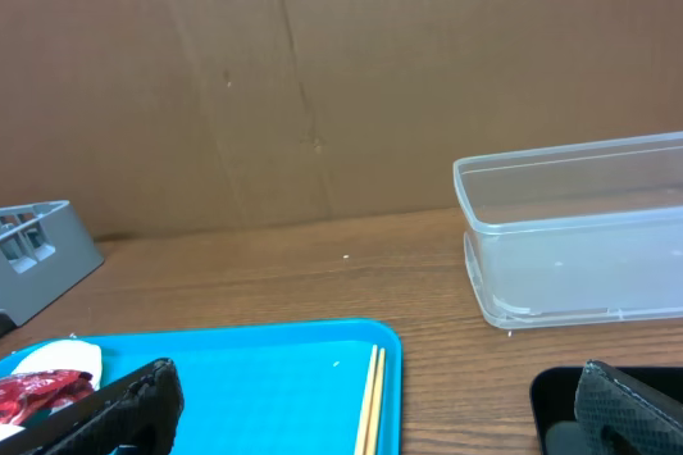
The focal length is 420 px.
Q: What lateral offset separates the chopstick seen at (373, 388) from the gripper's fingertips?
A: 0.4 cm left.
Q: In the camera on the hand, the chopstick seen at (373, 388) is how much up or down from the gripper center line?
A: 17.7 cm down.
Q: how far do I still have to push forward to be even with the chopstick seen at (373, 388)
A: 17.1 cm.
